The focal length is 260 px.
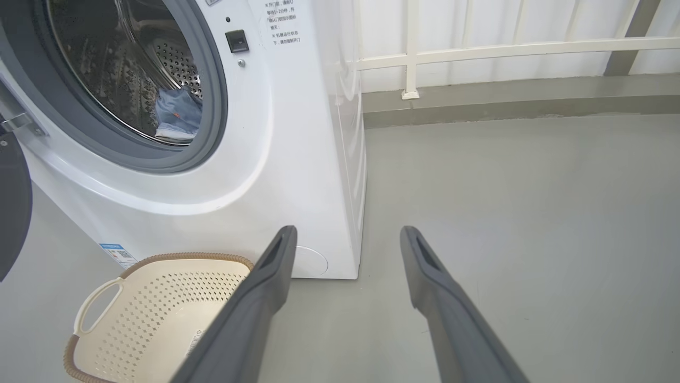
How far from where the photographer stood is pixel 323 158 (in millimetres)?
331

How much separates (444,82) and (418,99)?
165 millimetres

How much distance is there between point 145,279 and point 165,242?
7.3cm

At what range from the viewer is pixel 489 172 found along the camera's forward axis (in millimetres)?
722

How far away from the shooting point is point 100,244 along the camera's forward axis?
0.541 metres

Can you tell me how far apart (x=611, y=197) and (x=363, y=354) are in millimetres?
669

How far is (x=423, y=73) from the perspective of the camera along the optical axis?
1.058 metres

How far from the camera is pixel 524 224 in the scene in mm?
566

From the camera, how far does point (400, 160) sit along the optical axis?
83.3 cm

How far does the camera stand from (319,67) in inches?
10.36

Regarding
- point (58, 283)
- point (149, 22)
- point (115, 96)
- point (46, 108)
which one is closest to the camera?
point (46, 108)

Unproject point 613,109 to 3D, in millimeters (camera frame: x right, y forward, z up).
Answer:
(989, 886, 286)

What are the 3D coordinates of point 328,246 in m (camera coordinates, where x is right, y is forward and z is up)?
(-0.016, 0.443, -0.095)

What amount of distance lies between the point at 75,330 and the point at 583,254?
886 mm

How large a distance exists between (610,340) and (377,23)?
101.3cm

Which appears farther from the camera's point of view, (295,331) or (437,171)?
(437,171)

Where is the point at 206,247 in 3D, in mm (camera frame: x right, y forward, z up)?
(-247, 491, -108)

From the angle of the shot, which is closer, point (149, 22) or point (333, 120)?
point (333, 120)

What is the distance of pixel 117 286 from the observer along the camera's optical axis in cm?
44.9

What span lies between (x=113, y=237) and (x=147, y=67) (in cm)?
38.3

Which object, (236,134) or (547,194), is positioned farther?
(547,194)

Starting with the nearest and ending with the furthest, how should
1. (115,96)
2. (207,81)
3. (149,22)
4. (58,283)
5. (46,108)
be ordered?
(207,81) < (46,108) < (115,96) < (149,22) < (58,283)

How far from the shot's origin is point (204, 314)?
51.9cm
